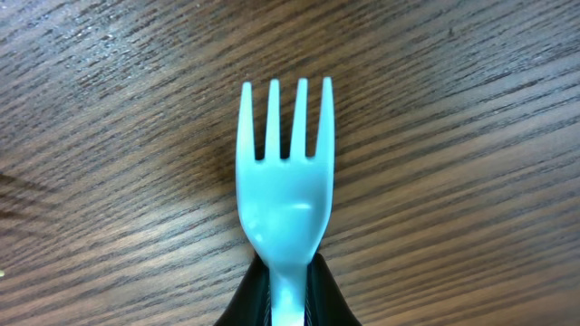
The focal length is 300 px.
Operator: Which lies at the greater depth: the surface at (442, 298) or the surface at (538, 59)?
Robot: The surface at (442, 298)
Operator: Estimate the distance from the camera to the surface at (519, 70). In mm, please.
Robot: 72 mm
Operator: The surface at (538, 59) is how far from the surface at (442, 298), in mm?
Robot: 95 mm
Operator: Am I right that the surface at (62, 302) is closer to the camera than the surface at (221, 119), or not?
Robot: Nope
